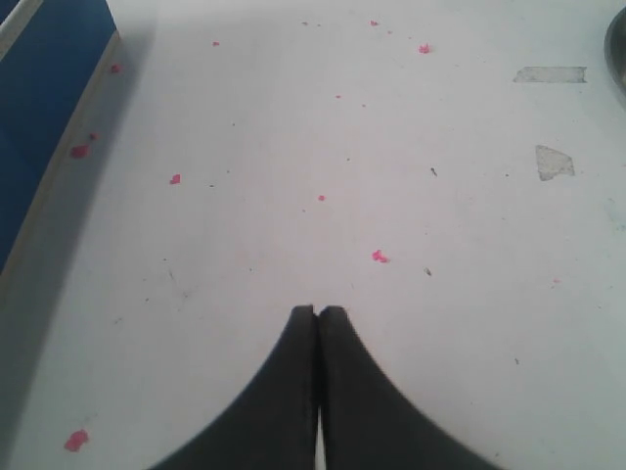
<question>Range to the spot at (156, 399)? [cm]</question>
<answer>21.0 cm</answer>
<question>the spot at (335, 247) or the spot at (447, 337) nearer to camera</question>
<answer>The spot at (447, 337)</answer>
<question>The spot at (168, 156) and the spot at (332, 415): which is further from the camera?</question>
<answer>The spot at (168, 156)</answer>
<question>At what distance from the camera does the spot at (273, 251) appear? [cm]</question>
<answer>26.0 cm</answer>
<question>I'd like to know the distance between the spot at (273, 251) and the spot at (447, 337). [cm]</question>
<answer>9.8 cm</answer>
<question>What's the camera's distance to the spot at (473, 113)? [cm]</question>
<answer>32.8 cm</answer>
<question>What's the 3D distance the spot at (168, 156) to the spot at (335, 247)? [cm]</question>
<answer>13.3 cm</answer>
